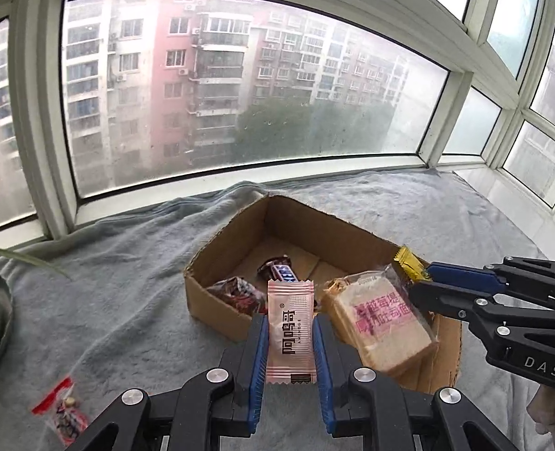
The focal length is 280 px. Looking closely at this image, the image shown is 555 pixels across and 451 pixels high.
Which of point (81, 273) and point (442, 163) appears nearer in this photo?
point (81, 273)

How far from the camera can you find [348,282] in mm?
271

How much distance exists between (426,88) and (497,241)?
1.349 feet

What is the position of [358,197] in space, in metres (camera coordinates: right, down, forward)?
(0.149, -0.054, 0.503)

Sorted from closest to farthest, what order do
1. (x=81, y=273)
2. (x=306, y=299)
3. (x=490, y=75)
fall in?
1. (x=306, y=299)
2. (x=81, y=273)
3. (x=490, y=75)

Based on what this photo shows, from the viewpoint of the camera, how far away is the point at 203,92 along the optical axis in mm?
349

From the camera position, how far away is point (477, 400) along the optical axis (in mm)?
211

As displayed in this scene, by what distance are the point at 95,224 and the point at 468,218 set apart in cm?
71.9

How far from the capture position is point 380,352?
0.716ft

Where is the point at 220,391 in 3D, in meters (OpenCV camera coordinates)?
(-0.016, 0.046, 0.067)

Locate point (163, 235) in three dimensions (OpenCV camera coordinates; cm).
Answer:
(-14.5, 1.1, 33.7)

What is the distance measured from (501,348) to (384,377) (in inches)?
2.72

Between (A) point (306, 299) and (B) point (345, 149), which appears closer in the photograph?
(A) point (306, 299)

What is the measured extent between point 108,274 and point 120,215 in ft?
0.32

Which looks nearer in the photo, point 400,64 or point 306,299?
point 306,299

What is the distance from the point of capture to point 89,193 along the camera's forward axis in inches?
13.14

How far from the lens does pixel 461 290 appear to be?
12.7cm

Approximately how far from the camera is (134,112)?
0.31 metres

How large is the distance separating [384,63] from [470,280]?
490 mm

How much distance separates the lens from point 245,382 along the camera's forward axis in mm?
71

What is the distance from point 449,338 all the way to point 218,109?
16.14 inches

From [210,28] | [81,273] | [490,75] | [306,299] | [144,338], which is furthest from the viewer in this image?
[490,75]

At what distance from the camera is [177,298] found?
10.67 inches
